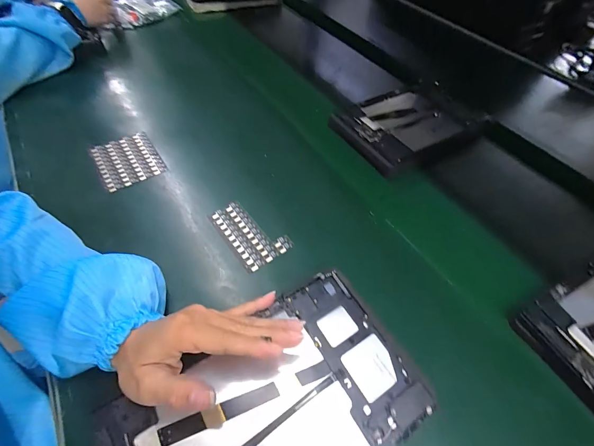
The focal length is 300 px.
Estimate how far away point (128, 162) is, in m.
0.43
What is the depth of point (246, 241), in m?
0.37
